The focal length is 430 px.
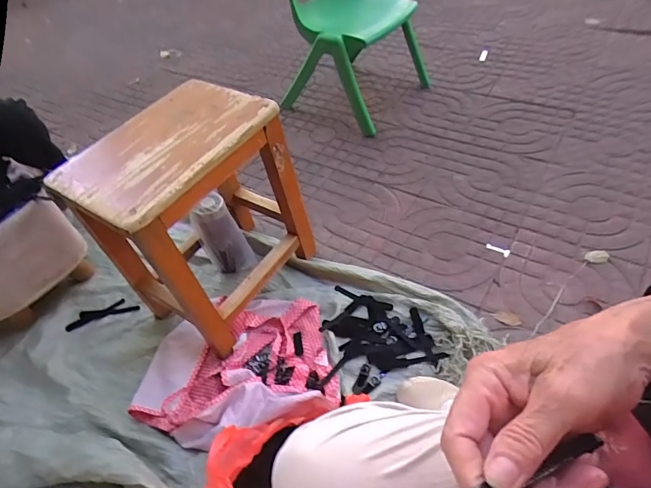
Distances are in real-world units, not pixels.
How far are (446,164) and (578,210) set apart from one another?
321mm

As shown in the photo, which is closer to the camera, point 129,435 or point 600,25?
point 129,435

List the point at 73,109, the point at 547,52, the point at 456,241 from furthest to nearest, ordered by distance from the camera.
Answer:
the point at 73,109 > the point at 547,52 > the point at 456,241

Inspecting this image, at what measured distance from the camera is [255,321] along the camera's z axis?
0.855 metres

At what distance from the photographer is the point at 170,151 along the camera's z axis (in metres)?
0.660

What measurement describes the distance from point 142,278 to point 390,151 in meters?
0.708

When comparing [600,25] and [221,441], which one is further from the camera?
[600,25]

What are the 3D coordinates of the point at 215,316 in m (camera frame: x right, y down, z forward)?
(-0.190, 0.126, 0.747)

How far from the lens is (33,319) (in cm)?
94.5

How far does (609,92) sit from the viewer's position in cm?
120.8

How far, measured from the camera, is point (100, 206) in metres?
0.597

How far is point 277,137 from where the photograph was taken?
2.381 feet

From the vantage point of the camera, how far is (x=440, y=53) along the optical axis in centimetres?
142.4

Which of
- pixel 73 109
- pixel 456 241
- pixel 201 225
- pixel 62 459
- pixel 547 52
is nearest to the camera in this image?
pixel 62 459

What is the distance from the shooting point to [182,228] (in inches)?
40.82

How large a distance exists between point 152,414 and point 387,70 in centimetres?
119.6

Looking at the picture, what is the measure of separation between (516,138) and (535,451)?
1076mm

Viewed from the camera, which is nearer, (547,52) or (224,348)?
(224,348)

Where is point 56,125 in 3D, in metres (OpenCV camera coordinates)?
(-0.921, -0.407, 1.476)

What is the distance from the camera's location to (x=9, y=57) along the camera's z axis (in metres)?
1.718

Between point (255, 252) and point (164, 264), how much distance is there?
343 millimetres

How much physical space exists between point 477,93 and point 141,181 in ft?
3.336

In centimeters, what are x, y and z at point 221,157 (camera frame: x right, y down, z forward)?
(-15.7, -12.9, 64.8)
